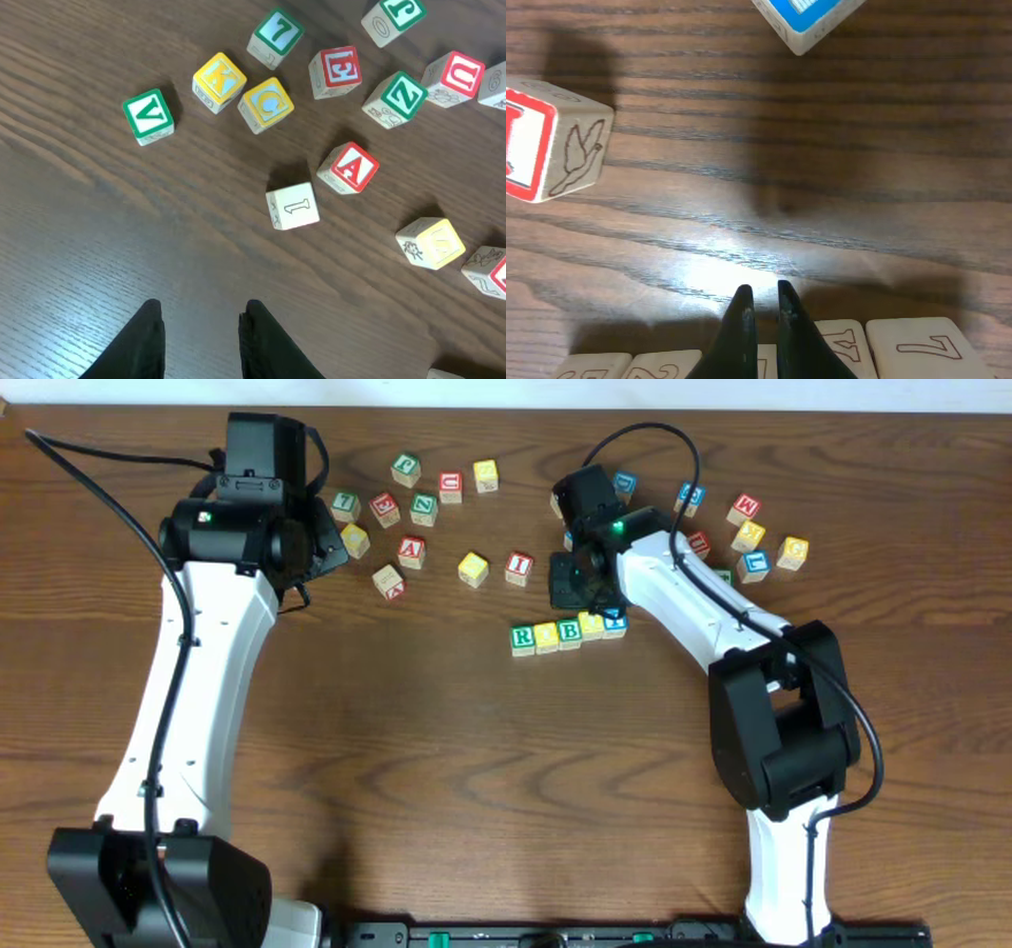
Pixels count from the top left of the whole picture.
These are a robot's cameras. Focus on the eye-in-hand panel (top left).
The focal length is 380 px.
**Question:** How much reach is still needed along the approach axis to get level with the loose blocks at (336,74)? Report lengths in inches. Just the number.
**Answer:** 8.8

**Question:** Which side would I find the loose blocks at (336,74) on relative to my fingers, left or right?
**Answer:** right

